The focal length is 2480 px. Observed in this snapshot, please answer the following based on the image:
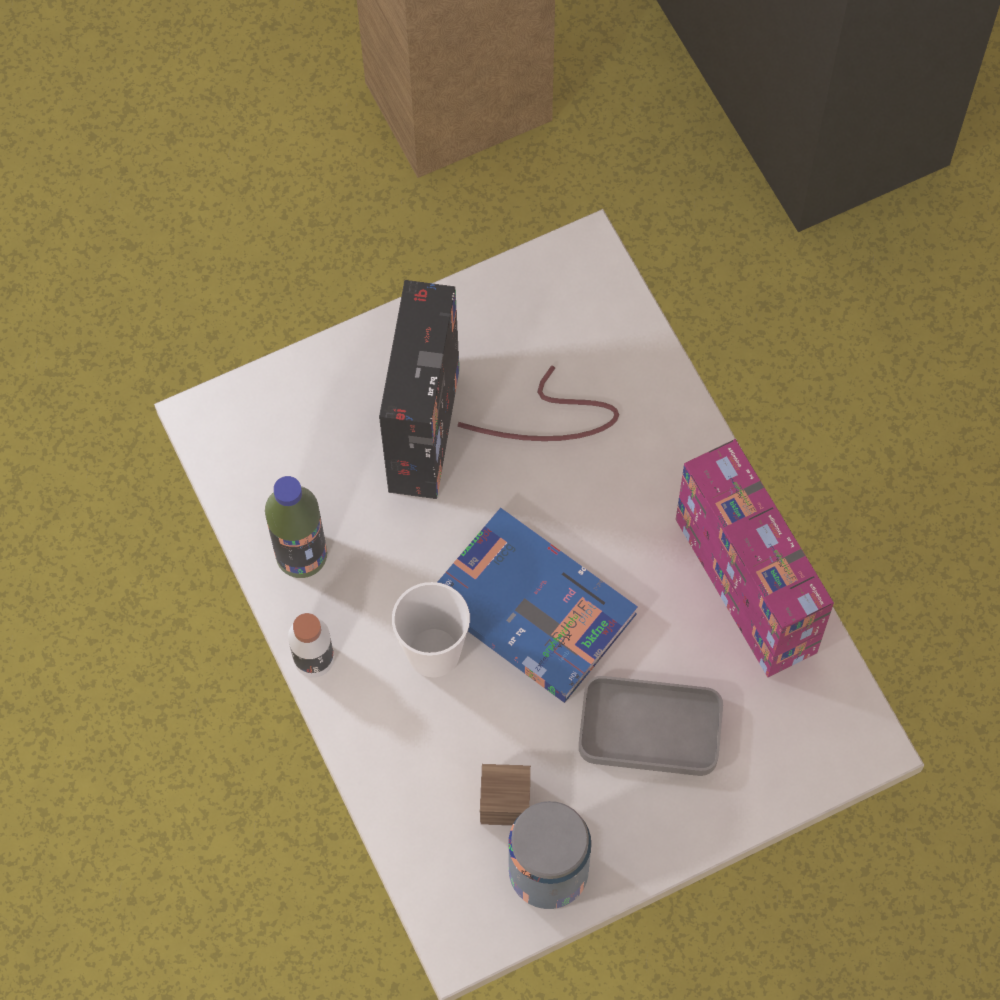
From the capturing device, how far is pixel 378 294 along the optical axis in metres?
4.00

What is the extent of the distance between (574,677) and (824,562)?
1.15m

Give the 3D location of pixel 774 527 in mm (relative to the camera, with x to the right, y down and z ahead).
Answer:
(295, 30, 2670)

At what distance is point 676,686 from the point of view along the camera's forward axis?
275.2 cm

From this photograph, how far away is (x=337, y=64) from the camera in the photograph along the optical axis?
4.17 meters

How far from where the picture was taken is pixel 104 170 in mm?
4094

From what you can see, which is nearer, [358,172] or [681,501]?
[681,501]

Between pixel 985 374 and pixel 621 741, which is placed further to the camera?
pixel 985 374

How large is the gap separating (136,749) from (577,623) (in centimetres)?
114.8

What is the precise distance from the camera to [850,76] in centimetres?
363.7

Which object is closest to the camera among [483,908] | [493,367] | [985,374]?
[483,908]

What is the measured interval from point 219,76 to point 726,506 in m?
1.80

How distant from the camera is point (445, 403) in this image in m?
2.80

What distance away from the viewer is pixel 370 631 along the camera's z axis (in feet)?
9.19

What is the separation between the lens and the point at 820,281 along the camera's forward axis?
13.141 feet

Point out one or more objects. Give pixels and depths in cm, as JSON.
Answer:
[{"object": "tray", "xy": [651, 725], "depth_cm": 275.1}, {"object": "book", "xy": [537, 604], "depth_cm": 278.5}]

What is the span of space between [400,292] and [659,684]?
4.600ft

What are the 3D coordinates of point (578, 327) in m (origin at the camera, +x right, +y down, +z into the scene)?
(0.093, -0.205, 2.947)
